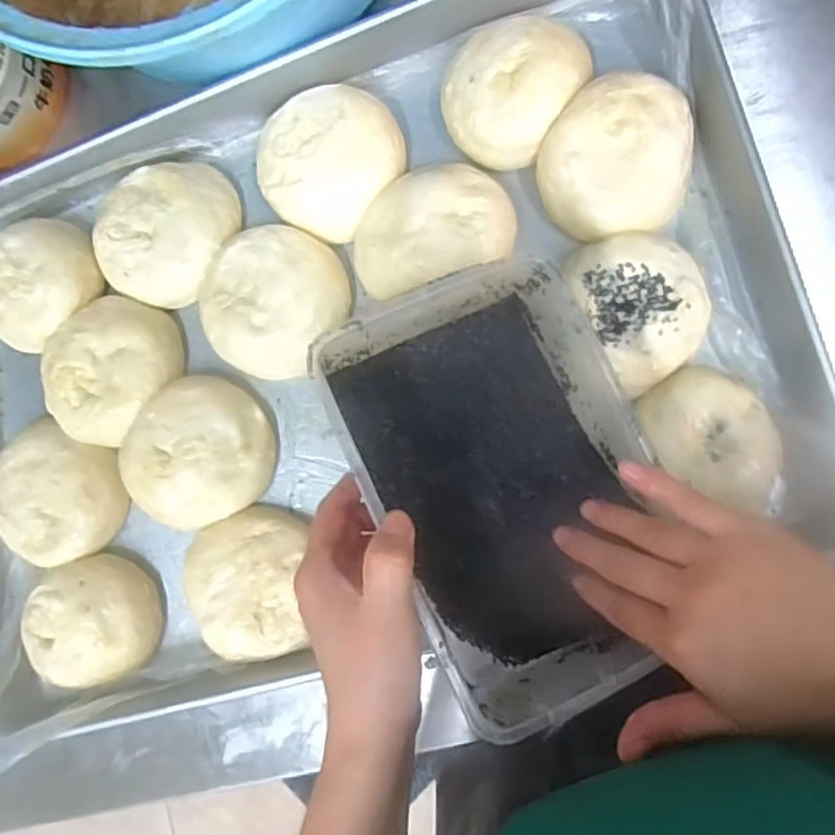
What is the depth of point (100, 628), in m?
0.483
